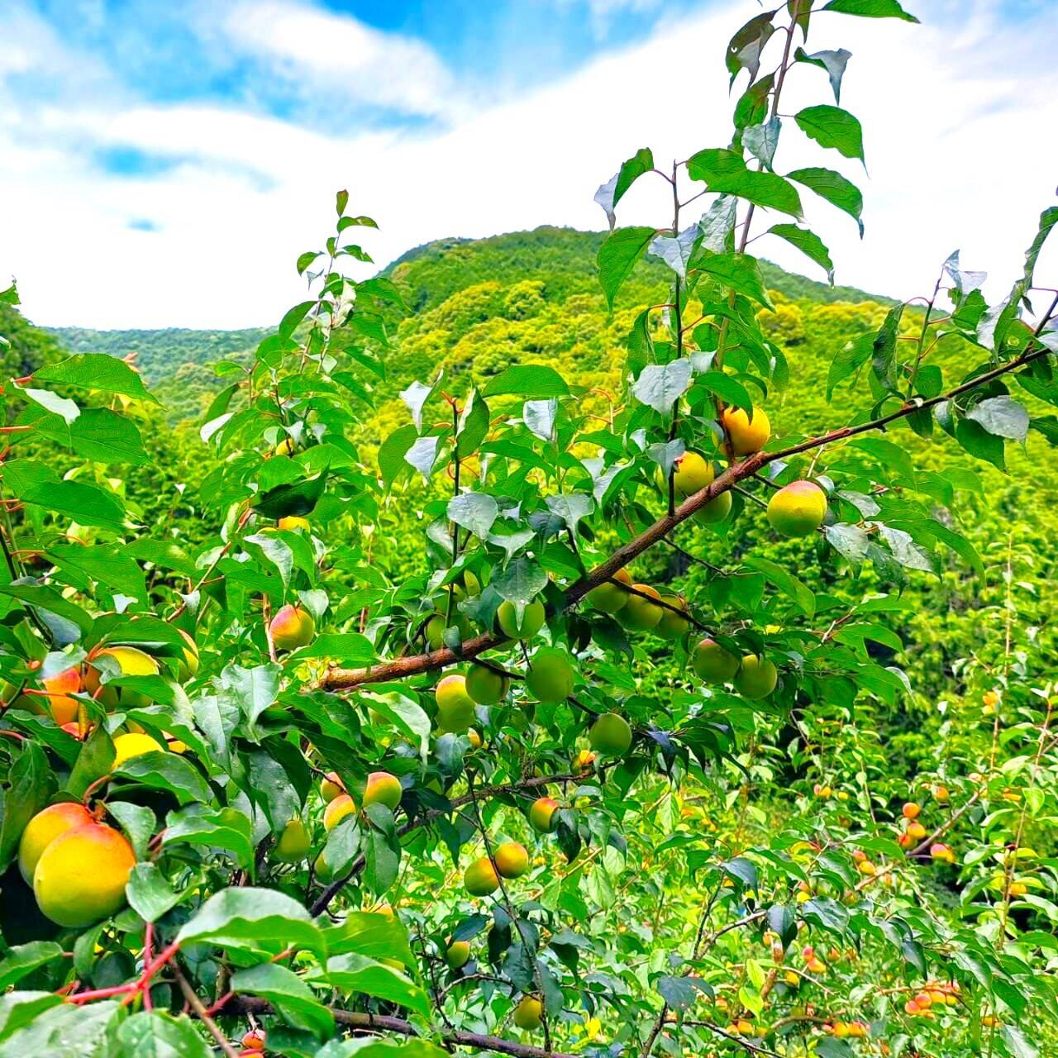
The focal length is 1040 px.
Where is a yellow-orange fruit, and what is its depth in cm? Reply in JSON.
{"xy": [83, 875], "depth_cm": 54.0}
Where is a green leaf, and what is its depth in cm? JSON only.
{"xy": [252, 922], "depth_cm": 42.5}
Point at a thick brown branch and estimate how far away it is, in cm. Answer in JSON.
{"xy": [658, 535], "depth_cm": 81.0}
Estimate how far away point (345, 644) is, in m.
0.762
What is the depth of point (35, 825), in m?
0.579
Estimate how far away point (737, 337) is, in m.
0.832
